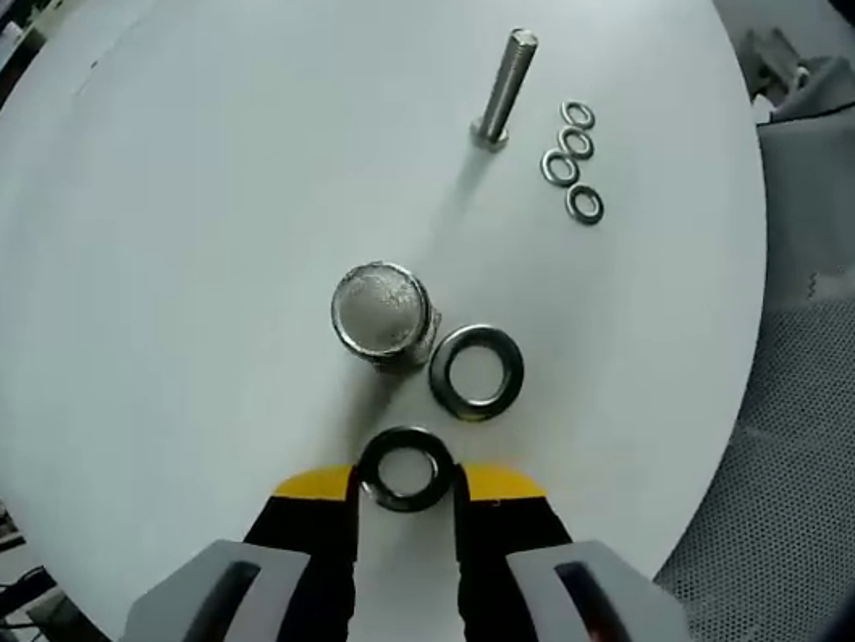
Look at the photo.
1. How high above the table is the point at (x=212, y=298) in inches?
0.0
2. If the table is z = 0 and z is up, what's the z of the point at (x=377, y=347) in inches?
2.5
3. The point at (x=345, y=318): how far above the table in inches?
2.5
